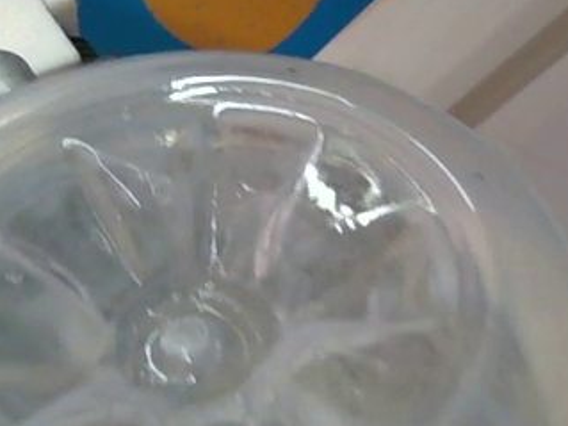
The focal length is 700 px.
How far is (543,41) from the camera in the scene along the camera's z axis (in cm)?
64.0

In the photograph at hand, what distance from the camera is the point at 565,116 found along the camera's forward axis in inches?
22.10

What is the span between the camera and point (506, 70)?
0.651m

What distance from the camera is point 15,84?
0.110 m

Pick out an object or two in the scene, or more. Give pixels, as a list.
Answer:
- clear bottle (175, 348)

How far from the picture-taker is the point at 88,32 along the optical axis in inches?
21.10

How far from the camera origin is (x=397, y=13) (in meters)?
0.595
